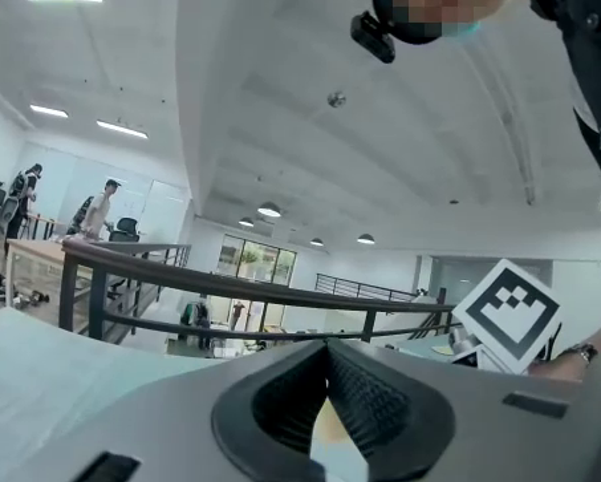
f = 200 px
Prompt: Seen from the camera, which is farther off, the spot at pixel (x=419, y=202) or the spot at pixel (x=372, y=384)?
1: the spot at pixel (x=372, y=384) 2: the spot at pixel (x=419, y=202)
Response: 2

Prompt: is the spot at pixel (x=232, y=138) nearer to camera compared to the spot at pixel (x=329, y=251)
1: No 2: Yes
Response: 2

Prompt: Work out how far the spot at pixel (x=384, y=138) is from the camera's viewpoint.
1: 3.15 m 2: 1.57 m 3: 4.46 m 4: 2.22 m
Response: 1

Prompt: Depth to the spot at pixel (x=247, y=104), please.
1: 2.01 m 2: 3.05 m
Response: 2

Prompt: Say whether the spot at pixel (x=447, y=134) is located less than 2 m from the camera that shot this.
1: Yes 2: No
Response: 2

Prompt: How far apart, point to point, are the spot at pixel (x=419, y=202) and the spot at pixel (x=329, y=251)?
1: 3.23 m 2: 1.51 m 3: 6.90 m 4: 0.71 m
Response: 1

Prompt: Calculate the distance from the spot at pixel (x=384, y=138) to the spot at pixel (x=447, y=134).
1: 1.72 m 2: 2.68 m 3: 1.10 m
Response: 3

